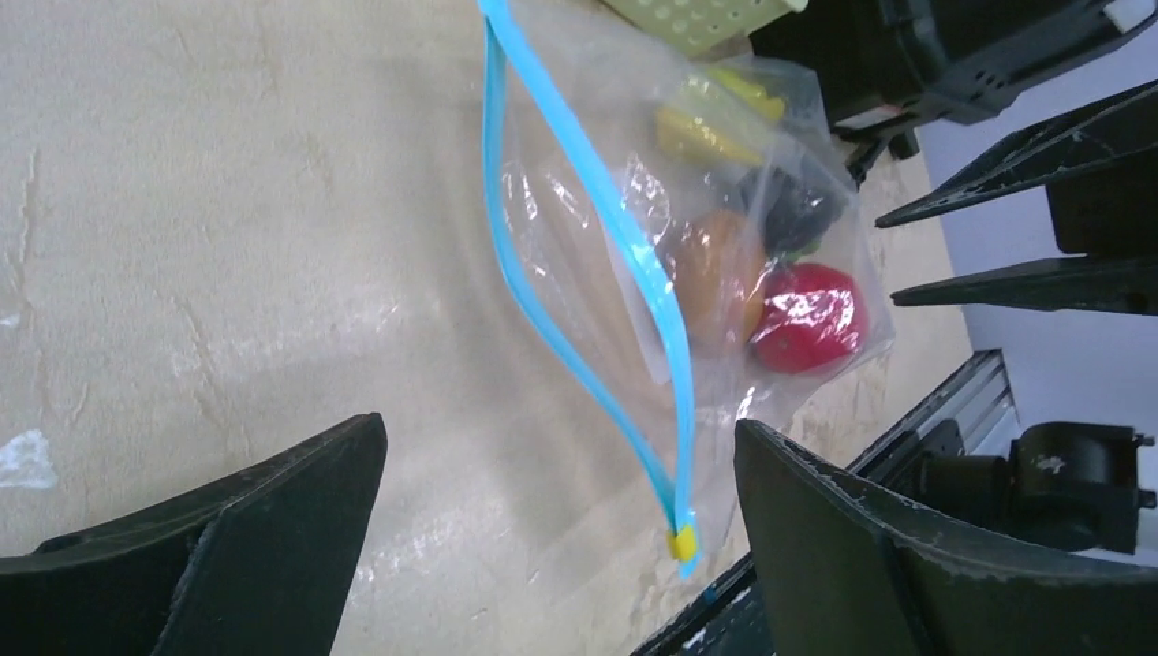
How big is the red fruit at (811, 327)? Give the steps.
Real size ~ 6.5 cm
Edges: (801, 371), (827, 267)
Apparent size = sqrt((827 - 801)**2 + (371 - 267)**2) = 107 px
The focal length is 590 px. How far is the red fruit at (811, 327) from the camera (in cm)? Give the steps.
Distance = focal length * real size / apparent size = 590 * 6.5 / 107 = 35.8 cm
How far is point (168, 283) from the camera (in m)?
0.198
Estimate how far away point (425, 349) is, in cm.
25.3
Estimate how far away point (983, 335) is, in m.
0.716
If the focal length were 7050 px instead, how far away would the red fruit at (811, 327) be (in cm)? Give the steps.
Distance = focal length * real size / apparent size = 7050 * 6.5 / 107 = 428.3 cm
